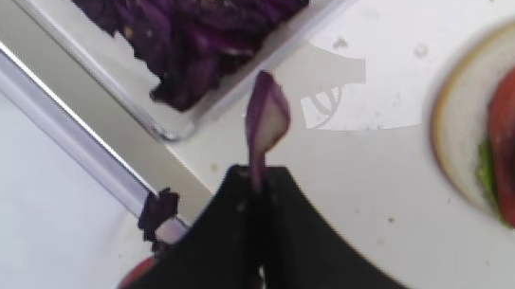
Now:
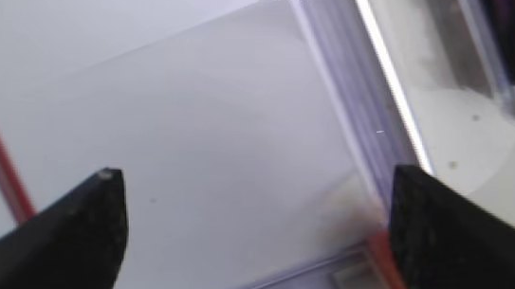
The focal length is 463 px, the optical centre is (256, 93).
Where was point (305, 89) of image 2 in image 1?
[39, 161]
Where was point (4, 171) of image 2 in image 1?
out of view
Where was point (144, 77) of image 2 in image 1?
out of view
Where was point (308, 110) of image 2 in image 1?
[52, 179]
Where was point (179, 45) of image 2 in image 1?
out of view
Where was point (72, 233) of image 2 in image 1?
on the gripper
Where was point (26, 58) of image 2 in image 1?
out of view
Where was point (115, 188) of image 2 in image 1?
on the gripper
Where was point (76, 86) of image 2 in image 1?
out of view
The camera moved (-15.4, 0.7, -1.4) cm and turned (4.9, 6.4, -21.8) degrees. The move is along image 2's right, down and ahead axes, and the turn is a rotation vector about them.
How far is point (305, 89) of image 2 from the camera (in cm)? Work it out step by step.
Match in image 1: (39, 161)
Lens distortion: small
Corrected for the turn = (39, 161) rotated by (-4.9, -6.4, 21.8) degrees = (-48, 104)
Disparity in x = -48 − 305 = -353 px
Pixels from centre = -48 − 256 = -304 px
Depth = (focal length × move right − pixels from centre × move ahead) ÷ disparity = (463 × (-15.4) − (-304) × (-1.4)) ÷ (-353) = (-7130.2 − 425.6) ÷ (-353) = -7555.8 ÷ (-353) = 21.4 cm
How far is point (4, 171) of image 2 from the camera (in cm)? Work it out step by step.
Match in image 1: out of view, so can't triangulate
Estimated depth ≈ 21.8 cm
